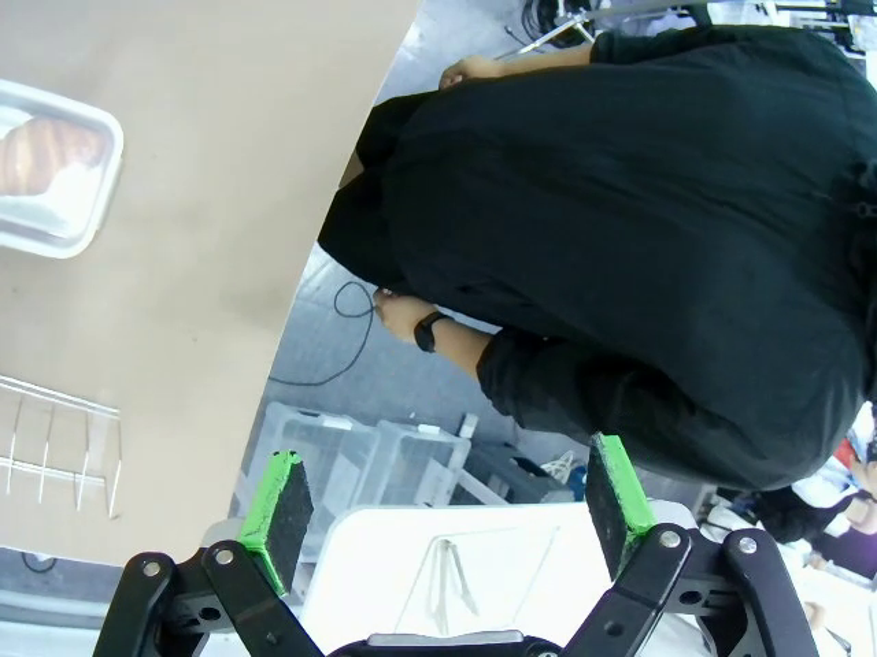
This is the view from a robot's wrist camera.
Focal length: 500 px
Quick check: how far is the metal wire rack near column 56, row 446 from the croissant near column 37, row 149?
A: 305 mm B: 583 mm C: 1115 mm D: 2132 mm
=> A
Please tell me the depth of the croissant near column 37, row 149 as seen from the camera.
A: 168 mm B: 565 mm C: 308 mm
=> C
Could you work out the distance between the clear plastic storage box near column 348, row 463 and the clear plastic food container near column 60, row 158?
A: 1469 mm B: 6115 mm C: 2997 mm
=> A
